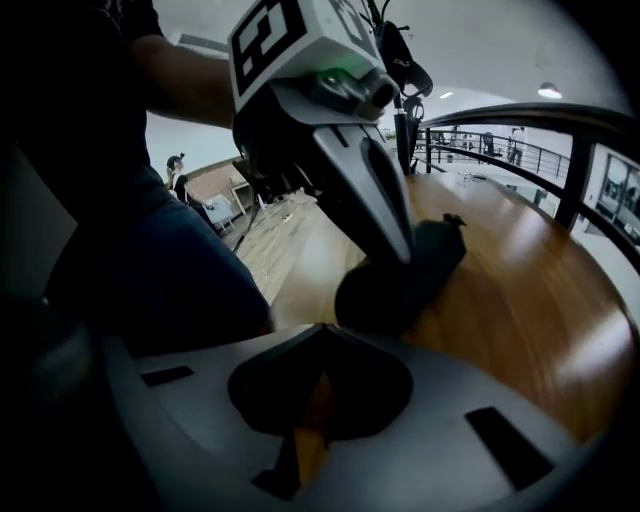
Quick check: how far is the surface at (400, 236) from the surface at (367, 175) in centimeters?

5.0 cm

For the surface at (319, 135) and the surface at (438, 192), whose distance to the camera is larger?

The surface at (438, 192)

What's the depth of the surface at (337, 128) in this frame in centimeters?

8.0 cm

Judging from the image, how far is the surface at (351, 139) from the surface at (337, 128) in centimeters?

1.3 cm

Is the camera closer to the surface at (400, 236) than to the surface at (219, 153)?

Yep

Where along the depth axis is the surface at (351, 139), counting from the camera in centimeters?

8.8 cm

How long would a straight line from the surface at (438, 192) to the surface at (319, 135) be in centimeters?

41.1 cm

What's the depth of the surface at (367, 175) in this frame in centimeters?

9.2 cm

